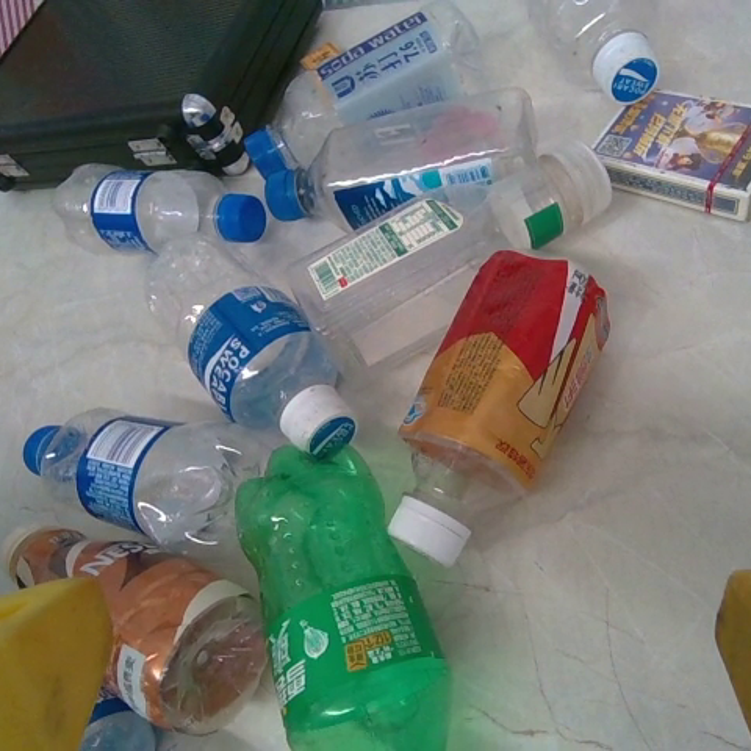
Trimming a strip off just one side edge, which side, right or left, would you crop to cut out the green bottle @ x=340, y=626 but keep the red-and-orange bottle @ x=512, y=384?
Left.
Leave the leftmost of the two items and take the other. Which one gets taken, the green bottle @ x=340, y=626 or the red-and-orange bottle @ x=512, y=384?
The red-and-orange bottle.
